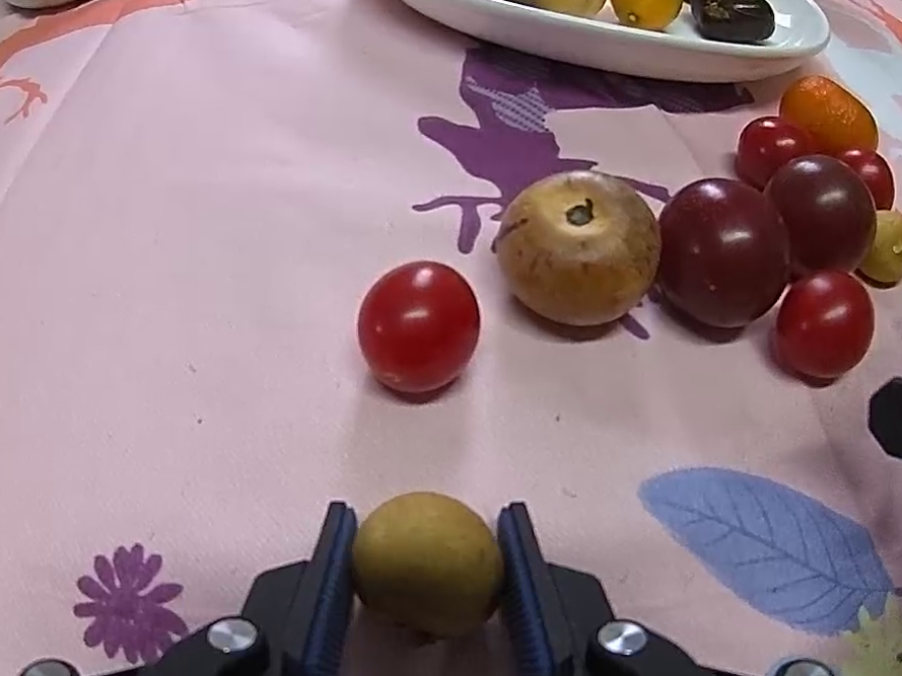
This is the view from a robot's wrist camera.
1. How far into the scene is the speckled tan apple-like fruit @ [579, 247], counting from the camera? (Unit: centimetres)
14.0 centimetres
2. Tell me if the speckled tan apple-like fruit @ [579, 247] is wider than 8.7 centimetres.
no
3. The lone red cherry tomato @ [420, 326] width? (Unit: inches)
1.1 inches
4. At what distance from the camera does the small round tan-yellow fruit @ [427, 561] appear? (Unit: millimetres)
101 millimetres
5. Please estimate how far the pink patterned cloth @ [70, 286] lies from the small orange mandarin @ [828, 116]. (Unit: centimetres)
27.3 centimetres
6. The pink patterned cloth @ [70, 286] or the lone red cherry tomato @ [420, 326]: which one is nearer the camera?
the lone red cherry tomato
